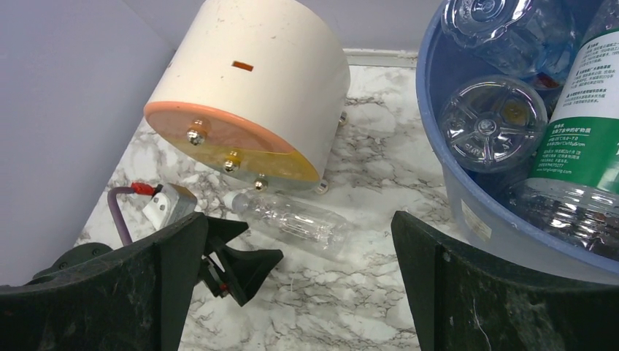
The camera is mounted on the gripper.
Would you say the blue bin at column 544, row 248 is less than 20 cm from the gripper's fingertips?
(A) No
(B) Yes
(B)
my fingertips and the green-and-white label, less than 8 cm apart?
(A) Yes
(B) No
(B)
